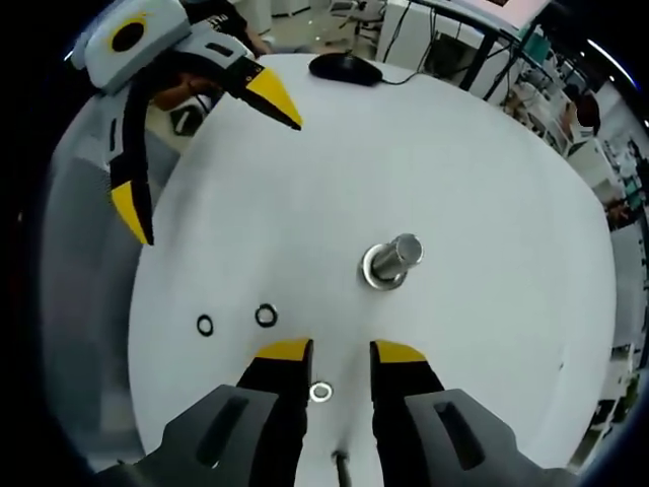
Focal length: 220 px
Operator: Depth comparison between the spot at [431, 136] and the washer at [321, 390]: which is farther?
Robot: the spot at [431, 136]
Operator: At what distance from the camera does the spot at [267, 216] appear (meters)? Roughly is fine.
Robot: 0.18 m
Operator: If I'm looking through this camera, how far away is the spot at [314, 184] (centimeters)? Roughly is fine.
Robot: 19 cm
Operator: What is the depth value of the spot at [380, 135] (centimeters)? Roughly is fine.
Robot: 21 cm
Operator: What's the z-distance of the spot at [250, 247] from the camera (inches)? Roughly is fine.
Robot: 7 in
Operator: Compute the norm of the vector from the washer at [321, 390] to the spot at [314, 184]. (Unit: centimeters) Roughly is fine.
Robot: 18 cm
